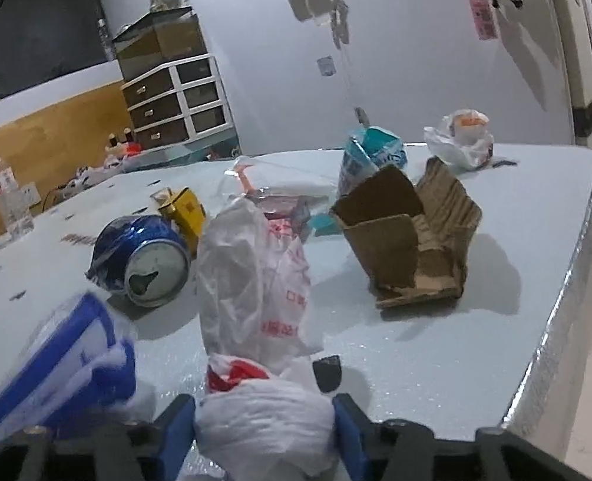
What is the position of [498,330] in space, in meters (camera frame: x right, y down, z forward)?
(0.099, 0.041, 0.195)

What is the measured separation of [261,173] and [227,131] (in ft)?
3.970

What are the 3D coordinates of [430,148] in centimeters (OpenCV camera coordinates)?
(14.0, -9.7, 43.6)

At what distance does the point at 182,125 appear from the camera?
1.460 m

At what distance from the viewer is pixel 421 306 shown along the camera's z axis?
0.234 metres

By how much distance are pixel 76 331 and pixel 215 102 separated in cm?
147.8

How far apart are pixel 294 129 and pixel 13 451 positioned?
1433mm

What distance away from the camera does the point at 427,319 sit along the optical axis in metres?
0.221

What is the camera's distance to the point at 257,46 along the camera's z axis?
1.366 m

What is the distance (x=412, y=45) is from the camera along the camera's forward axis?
103.5cm

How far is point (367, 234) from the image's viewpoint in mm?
249

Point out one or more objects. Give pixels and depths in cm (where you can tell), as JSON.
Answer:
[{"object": "bottle", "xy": [7, 193], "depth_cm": 82.2}, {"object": "teal carton", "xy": [370, 158]}, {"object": "blue bag", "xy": [69, 370], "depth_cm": 17.8}]

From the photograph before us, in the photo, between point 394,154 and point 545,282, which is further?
point 394,154

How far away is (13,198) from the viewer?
2.744 ft

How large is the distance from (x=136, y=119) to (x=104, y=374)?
5.209 feet

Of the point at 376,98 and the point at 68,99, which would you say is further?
the point at 68,99

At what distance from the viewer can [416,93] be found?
1.097 metres
